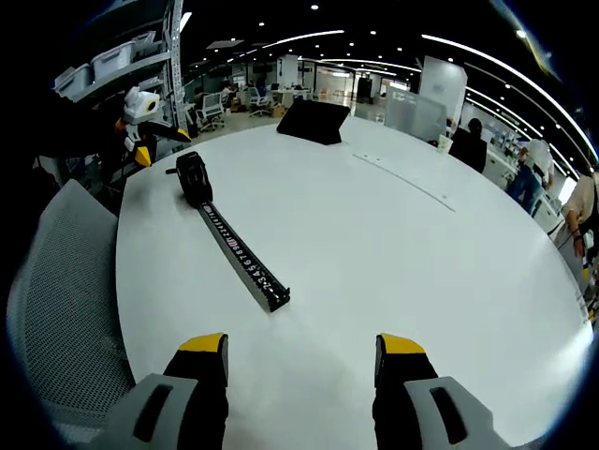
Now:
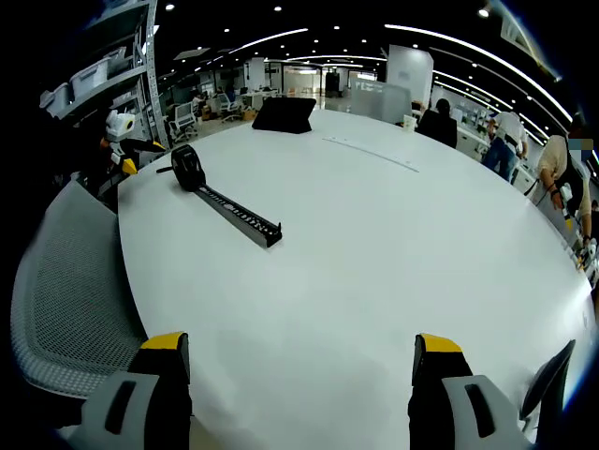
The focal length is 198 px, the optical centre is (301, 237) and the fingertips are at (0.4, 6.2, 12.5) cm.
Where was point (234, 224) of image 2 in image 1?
[234, 268]
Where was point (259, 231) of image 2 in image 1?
[263, 290]
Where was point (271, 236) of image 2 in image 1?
[276, 301]
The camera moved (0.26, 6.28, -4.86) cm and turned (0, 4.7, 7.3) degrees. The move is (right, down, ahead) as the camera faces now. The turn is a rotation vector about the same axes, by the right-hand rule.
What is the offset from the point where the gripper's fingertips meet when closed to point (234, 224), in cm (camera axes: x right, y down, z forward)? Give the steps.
Same point in image 1: (234, 268)
Lens distortion: small
Without the rotation = (234, 268) rotated by (0, -4.7, -7.3) degrees = (220, 279)
Disparity in y = 279 − 224 = 55 px
Pixels from centre = 279 − 237 = 42 px
Depth = (focal length × move down − pixels from centre × move ahead) / disparity = (198 × 6.28 − 42 × (-4.86)) / 55 = (1243.44 − (-204.12)) / 55 = 1447.56 / 55 = 26.3 cm
Right of the camera ≈ -9.3 cm
Down from the camera ≈ -1.8 cm
From the fingertips = (right, down, depth) − fingertips = (-9.3, -1.8, 26.3) − (0.4, 6.2, 12.5) = (-9.7, -8.0, 13.8) cm
Would closing now pinch that exact spot? no
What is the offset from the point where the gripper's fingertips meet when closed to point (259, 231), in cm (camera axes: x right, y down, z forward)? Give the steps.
Same point in image 1: (263, 290)
Lens distortion: small
Without the rotation = (263, 290) rotated by (0, -4.7, -7.3) degrees = (253, 296)
Disparity in y = 296 − 231 = 65 px
Pixels from centre = 296 − 237 = 59 px
Depth = (focal length × move down − pixels from centre × move ahead) / disparity = (198 × 6.28 − 59 × (-4.86)) / 65 = (1243.44 − (-286.74)) / 65 = 1530.18 / 65 = 23.5 cm
Right of the camera = (x − centre x) × depth / focal length = (259 − 301) × 23.5 / 198 = -5.0 cm
Down from the camera = (y − centre y) × depth / focal length = (231 − 237) × 23.5 / 198 = -0.7 cm
From the fingertips = (right, down, depth) − fingertips = (-5.0, -0.7, 23.5) − (0.4, 6.2, 12.5) = (-5.4, -6.9, 11.0) cm
Would closing now pinch that exact spot? no
